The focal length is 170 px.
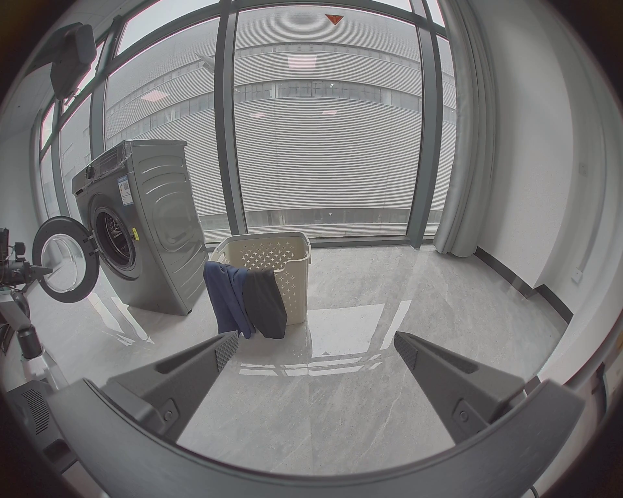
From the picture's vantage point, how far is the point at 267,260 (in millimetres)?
812

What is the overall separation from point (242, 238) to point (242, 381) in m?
0.599

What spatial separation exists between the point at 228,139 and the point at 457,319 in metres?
1.724

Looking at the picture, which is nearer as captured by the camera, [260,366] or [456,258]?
[260,366]

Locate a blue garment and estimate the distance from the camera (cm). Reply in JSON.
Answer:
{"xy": [224, 295], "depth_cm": 53.3}

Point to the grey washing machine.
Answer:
(156, 220)

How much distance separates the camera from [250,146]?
1.056 m

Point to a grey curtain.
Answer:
(464, 162)

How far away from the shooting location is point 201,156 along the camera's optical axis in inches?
39.97

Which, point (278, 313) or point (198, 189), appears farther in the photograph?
point (198, 189)

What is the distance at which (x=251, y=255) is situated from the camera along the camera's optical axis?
31.09 inches

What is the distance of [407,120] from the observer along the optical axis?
999 millimetres

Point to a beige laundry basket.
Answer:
(288, 260)

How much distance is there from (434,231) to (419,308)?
3.254 ft

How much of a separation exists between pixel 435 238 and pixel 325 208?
994 millimetres

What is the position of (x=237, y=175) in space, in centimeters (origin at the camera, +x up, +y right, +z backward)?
(54.4, -55.0, -112.1)

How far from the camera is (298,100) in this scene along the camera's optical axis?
927 millimetres

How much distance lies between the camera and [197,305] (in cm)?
79.2

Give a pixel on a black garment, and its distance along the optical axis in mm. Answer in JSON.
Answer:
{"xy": [262, 301], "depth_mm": 554}

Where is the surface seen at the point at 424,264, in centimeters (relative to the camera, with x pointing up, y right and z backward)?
(-11.8, 85.1, -113.0)

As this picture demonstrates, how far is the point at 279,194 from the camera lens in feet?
4.083

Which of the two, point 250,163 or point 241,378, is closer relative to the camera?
point 241,378
